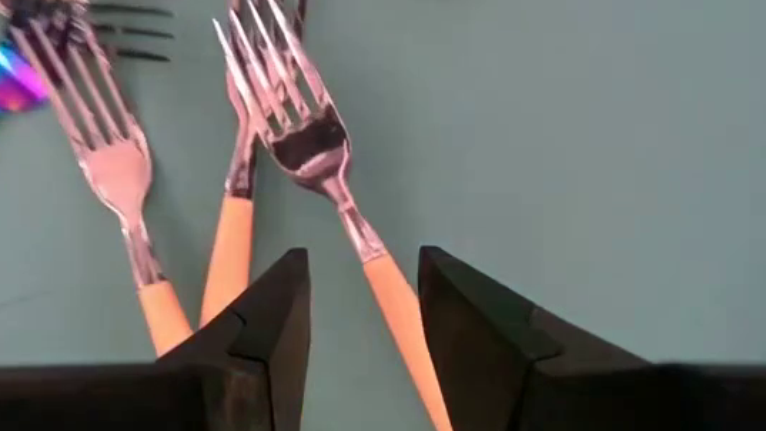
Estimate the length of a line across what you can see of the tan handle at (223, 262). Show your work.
Real span ≈ 1.3 cm
Opposite edges: (210, 260), (248, 267)
Span in pixels = sqrt((248 - 210)^2 + (267 - 260)^2) = 39 px
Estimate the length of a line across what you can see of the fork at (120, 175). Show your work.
Real span ≈ 2.1 cm
Opposite edges: (91, 189), (150, 163)
Span in pixels = sqrt((150 - 91)^2 + (189 - 163)^2) = 64 px
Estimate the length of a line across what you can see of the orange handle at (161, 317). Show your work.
Real span ≈ 1.1 cm
Opposite edges: (147, 323), (181, 311)
Span in pixels = sqrt((181 - 147)^2 + (323 - 311)^2) = 36 px
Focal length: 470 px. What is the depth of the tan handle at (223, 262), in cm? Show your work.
Depth = focal length * real span / span in pixels = 470 * 1.3 / 39 = 15.7 cm
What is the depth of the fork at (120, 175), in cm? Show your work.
Depth = focal length * real span / span in pixels = 470 * 2.1 / 64 = 15.4 cm
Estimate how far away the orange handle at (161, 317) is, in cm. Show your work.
Depth = focal length * real span / span in pixels = 470 * 1.1 / 36 = 14.4 cm
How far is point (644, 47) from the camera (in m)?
0.145
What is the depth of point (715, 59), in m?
0.145
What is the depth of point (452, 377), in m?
0.084
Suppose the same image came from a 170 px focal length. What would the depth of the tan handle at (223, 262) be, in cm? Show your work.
Depth = focal length * real span / span in pixels = 170 * 1.3 / 39 = 5.7 cm
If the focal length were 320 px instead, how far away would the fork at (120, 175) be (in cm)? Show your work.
Depth = focal length * real span / span in pixels = 320 * 2.1 / 64 = 10.5 cm
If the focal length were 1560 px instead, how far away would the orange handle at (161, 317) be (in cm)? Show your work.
Depth = focal length * real span / span in pixels = 1560 * 1.1 / 36 = 47.7 cm
